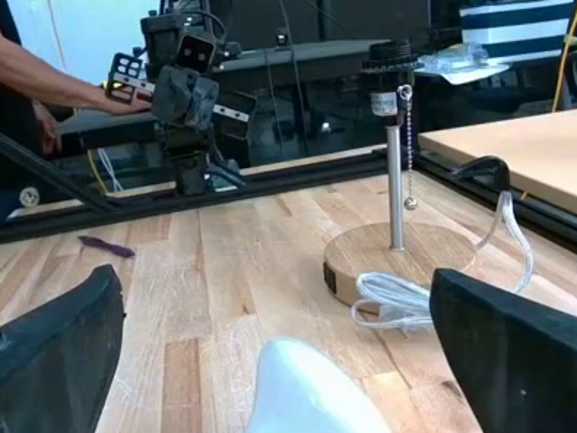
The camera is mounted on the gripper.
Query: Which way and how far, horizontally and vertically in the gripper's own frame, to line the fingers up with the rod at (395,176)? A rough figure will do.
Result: Right by 5 in / down by 3 in.
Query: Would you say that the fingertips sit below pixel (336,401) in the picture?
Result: No.
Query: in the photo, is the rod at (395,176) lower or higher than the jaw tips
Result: Higher.
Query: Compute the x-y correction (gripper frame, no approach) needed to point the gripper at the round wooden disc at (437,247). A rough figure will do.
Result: Right by 7 in / down by 5 in.
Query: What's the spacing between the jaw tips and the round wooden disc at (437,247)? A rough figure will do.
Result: 15 in.
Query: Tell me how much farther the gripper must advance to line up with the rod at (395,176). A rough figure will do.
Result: 12 in.
